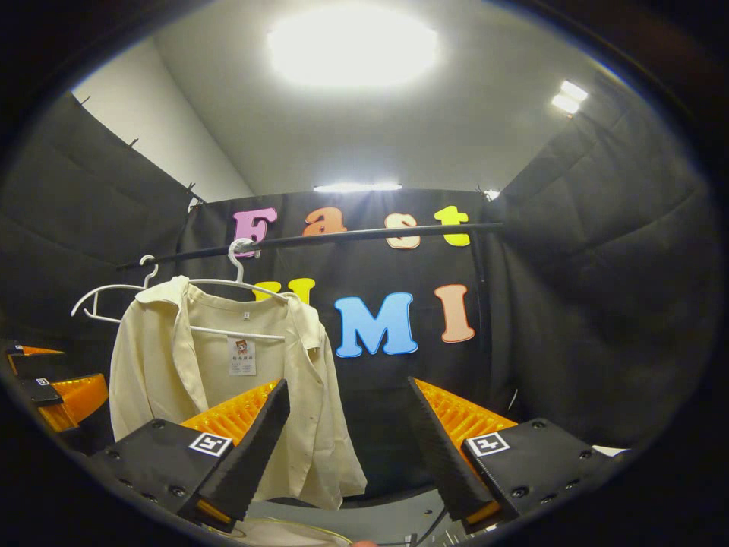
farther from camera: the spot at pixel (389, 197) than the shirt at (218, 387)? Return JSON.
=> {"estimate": true}
